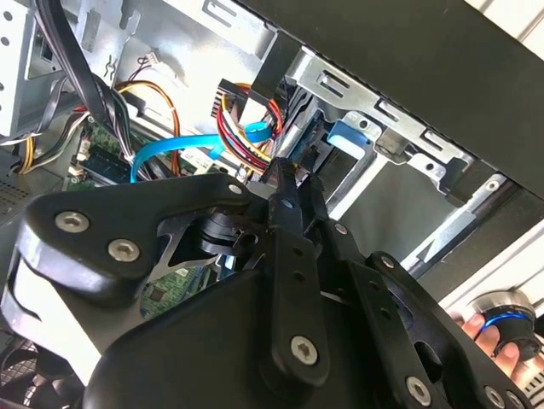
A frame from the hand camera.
Looking at this photo, what's the depth of the blue carrier at column 349, row 131? 0.142 m
please estimate depth for point column 238, row 161 0.320 m
Calculate the distance from the blue carrier at column 349, row 131 to point column 250, row 230. 0.064 m
How far from the camera would you say point column 167, row 292 is? 0.408 m
